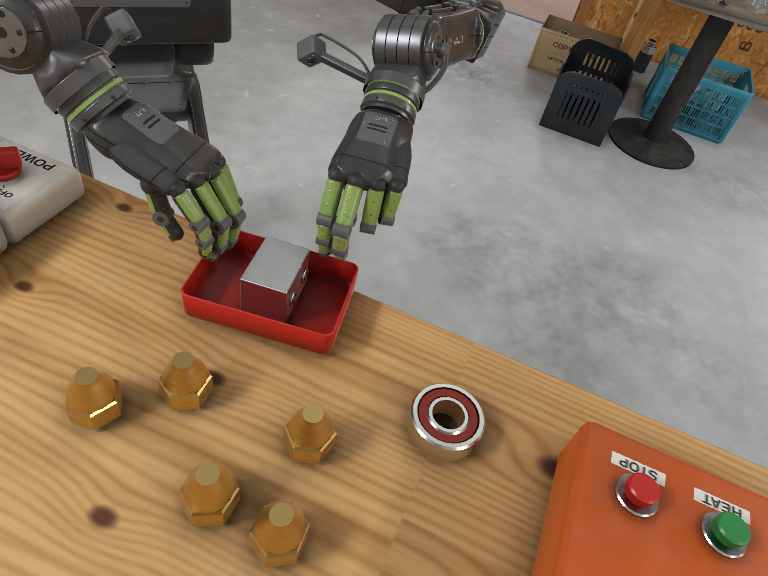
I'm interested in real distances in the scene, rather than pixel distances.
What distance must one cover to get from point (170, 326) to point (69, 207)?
0.722 ft

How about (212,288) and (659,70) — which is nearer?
(212,288)

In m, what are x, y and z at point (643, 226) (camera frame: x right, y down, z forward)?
(1.044, -0.248, 2.384)

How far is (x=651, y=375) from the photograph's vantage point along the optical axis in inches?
72.66

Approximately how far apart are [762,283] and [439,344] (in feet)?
6.984

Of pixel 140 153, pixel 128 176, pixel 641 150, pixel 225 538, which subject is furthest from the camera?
pixel 641 150

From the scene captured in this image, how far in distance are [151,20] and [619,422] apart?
0.817 meters

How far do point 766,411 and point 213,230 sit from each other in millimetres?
1898

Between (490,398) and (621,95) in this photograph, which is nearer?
(490,398)

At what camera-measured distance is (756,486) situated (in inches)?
23.07

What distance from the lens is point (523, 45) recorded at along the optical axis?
3.409 metres

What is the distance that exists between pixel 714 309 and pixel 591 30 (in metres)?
1.795

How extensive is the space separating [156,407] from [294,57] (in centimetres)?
263.3

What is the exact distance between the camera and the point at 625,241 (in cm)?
229.5

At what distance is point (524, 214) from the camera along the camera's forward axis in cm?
230.6

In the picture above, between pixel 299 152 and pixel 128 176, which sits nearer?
pixel 128 176

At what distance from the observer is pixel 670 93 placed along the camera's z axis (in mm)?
2656

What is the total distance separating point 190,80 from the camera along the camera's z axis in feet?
3.665

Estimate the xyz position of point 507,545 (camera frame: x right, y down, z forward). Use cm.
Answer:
(10.5, 21.9, 50.4)

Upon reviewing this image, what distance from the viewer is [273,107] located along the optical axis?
252.7cm

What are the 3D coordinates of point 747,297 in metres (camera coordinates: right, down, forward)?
(1.342, 0.035, 2.186)

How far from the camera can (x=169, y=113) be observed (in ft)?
4.378

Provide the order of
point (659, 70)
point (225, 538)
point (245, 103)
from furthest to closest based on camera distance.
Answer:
point (659, 70) → point (245, 103) → point (225, 538)
